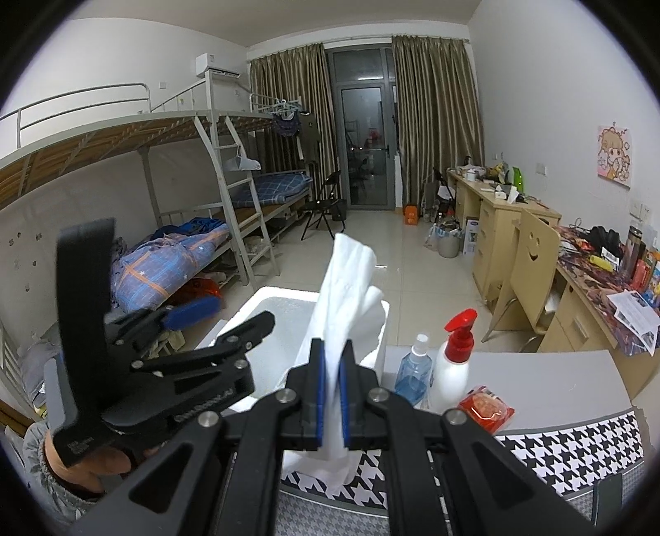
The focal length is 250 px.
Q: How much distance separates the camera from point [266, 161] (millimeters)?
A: Approx. 3575 millimeters
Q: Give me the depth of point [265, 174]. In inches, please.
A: Approx. 141.6 inches
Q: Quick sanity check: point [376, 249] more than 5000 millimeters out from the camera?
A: No
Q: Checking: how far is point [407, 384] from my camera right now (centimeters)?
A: Approx. 31.3 centimeters
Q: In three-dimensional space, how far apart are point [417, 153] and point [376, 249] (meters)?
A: Approx. 1.634 meters
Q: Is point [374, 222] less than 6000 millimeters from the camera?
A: Yes
